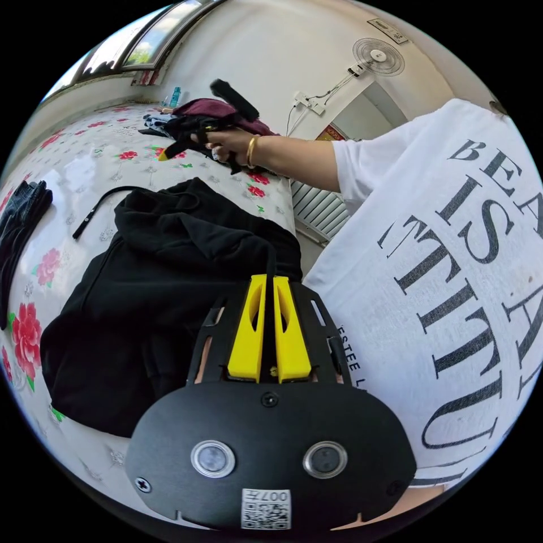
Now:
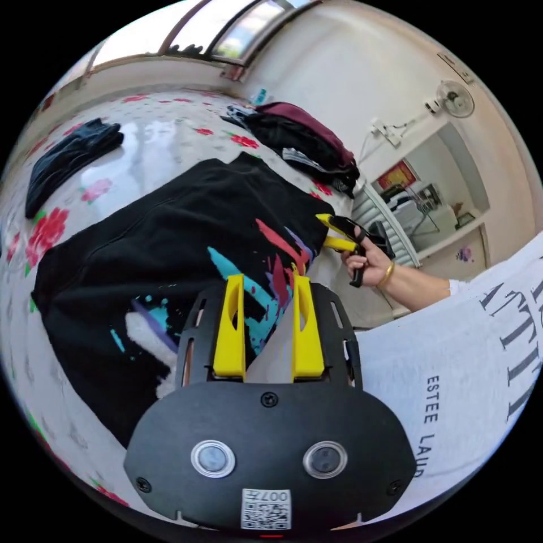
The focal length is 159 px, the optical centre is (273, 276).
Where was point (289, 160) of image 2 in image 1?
[219, 160]
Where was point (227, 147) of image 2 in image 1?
[155, 166]
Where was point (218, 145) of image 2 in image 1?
[146, 166]
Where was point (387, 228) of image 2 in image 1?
[326, 193]
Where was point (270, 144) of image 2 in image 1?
[196, 147]
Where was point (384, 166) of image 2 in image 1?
[312, 136]
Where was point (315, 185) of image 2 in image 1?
[250, 177]
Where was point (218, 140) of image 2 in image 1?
[144, 161]
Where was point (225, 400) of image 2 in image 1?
on the gripper
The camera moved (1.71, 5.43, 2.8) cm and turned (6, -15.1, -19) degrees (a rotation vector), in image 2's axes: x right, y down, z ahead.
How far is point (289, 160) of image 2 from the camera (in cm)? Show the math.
Match in image 1: (219, 160)
Lens distortion: too large to triangulate
Estimated depth ~ 62.0 cm
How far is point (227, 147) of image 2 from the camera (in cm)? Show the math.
Match in image 1: (155, 166)
Lens distortion: too large to triangulate
Estimated depth ~ 45.8 cm
